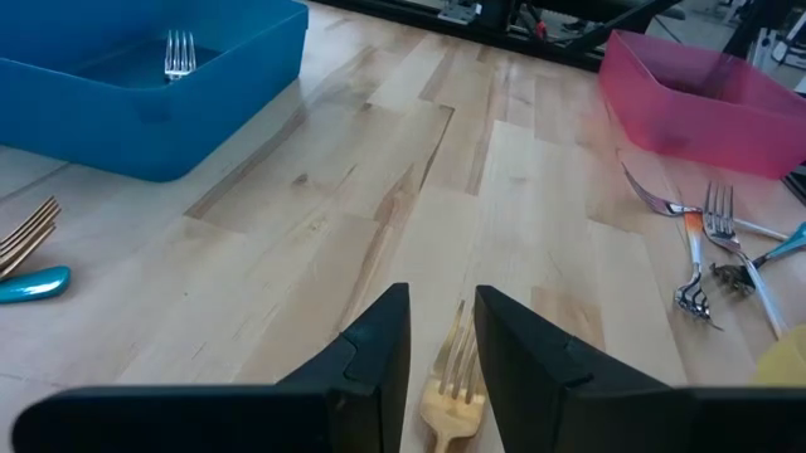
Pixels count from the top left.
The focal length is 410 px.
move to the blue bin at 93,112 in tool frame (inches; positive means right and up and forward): (-7.5, +1.6, +5.7)
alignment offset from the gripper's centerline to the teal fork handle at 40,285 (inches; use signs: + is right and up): (-7.3, -1.4)
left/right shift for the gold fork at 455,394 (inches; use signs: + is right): +0.5
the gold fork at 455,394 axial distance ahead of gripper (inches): 2.1
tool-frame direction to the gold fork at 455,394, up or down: down
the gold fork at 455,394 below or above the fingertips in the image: below
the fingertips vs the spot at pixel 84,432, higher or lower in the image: higher
